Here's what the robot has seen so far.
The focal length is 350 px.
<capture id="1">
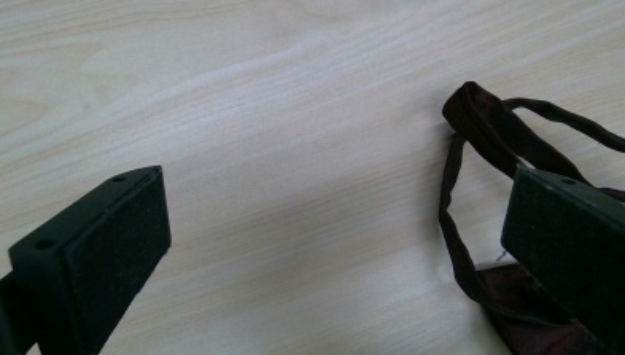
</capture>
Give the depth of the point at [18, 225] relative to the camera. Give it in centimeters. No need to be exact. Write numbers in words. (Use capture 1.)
fifteen centimetres

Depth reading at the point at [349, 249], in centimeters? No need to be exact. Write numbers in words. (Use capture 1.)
fifteen centimetres

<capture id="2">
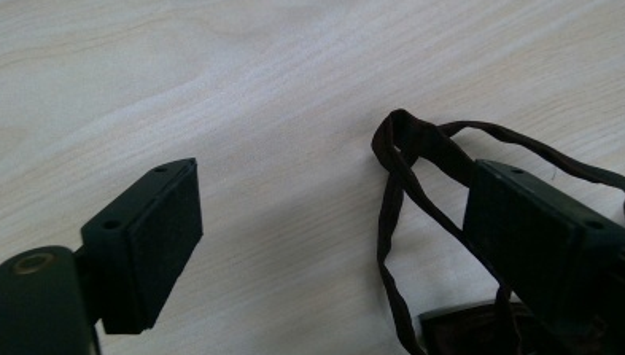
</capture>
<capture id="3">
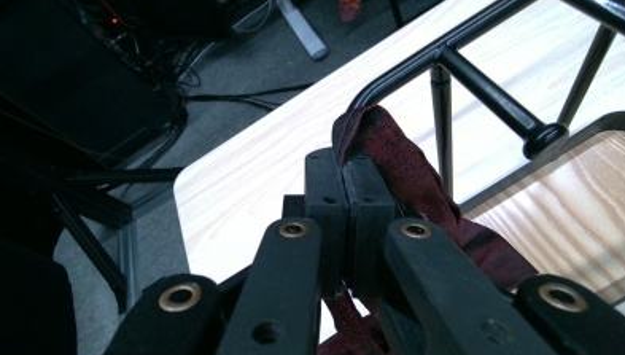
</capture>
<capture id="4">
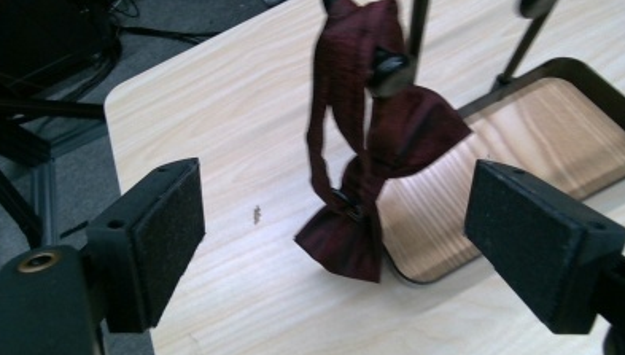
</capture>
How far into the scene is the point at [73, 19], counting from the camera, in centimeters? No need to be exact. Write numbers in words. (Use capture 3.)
one hundred two centimetres

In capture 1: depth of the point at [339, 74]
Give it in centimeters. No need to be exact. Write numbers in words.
sixteen centimetres

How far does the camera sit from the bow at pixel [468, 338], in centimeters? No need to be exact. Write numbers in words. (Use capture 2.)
thirteen centimetres

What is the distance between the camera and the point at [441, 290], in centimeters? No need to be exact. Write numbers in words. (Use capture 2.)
fourteen centimetres

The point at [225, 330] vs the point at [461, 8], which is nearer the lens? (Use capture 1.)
the point at [225, 330]

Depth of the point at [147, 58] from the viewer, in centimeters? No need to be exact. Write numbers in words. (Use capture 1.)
sixteen centimetres

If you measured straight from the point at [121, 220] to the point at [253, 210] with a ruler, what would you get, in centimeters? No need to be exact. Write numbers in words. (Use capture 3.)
one hundred thirteen centimetres

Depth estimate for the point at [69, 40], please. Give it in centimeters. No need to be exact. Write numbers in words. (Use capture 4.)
one hundred sixteen centimetres

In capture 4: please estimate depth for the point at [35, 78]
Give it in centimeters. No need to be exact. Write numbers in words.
one hundred seventeen centimetres

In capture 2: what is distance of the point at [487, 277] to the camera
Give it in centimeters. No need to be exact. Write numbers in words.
fourteen centimetres

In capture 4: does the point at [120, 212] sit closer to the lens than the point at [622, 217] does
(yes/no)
yes

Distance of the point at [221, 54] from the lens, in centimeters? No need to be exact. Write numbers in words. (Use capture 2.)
fourteen centimetres

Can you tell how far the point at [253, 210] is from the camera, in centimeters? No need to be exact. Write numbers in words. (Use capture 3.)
thirty-six centimetres

